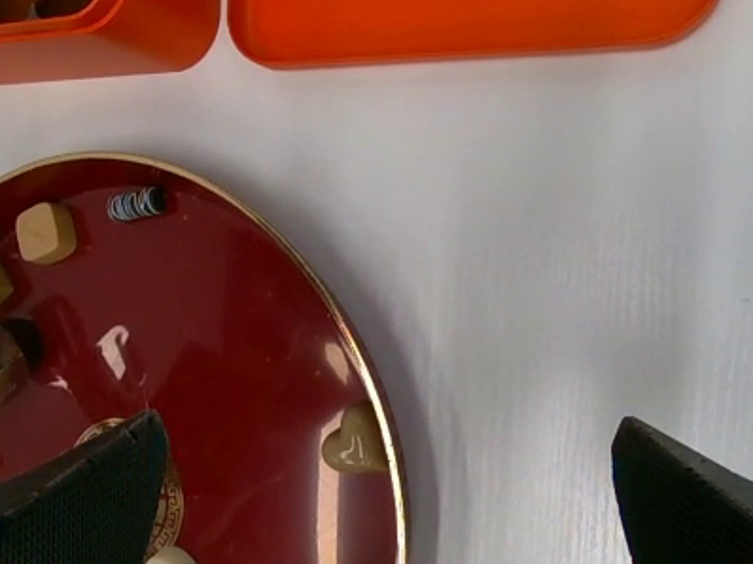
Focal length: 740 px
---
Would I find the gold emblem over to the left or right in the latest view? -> left
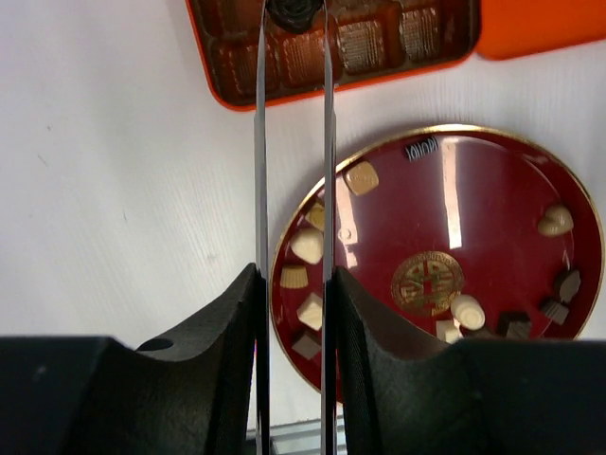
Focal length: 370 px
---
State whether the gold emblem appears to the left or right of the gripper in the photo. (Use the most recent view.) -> right
